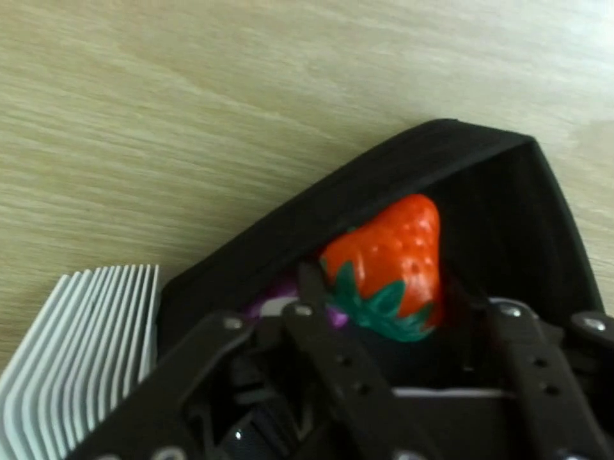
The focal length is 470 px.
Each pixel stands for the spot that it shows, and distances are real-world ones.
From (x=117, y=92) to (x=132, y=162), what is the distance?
0.029m

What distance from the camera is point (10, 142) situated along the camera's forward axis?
7.39 inches

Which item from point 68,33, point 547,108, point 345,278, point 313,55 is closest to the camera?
point 345,278

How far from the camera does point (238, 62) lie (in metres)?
0.199

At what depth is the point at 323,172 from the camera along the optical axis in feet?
0.739

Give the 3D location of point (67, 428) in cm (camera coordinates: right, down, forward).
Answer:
(-7.8, 6.4, 15.0)

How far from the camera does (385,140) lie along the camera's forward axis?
0.227 meters

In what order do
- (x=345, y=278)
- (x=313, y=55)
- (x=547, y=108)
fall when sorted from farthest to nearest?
(x=547, y=108) → (x=313, y=55) → (x=345, y=278)

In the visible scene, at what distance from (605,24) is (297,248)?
0.654 feet

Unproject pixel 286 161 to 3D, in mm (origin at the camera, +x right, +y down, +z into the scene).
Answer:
(-10, -32, 219)

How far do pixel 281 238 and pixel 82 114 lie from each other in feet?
0.319

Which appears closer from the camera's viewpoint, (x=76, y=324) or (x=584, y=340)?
(x=584, y=340)

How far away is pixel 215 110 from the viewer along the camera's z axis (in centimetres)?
20.3

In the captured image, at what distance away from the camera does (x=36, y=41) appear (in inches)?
7.03

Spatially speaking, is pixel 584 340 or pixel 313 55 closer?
pixel 584 340

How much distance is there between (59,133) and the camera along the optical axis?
191 mm

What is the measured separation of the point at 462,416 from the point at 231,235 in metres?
0.152

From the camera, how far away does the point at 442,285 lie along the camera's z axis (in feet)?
0.523

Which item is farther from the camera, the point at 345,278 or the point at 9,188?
the point at 9,188

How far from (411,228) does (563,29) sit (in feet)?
0.511

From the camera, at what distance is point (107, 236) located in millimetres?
209

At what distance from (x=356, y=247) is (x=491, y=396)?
0.206 feet

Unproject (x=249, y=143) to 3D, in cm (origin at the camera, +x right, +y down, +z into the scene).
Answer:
(-2.6, -3.9, 21.2)
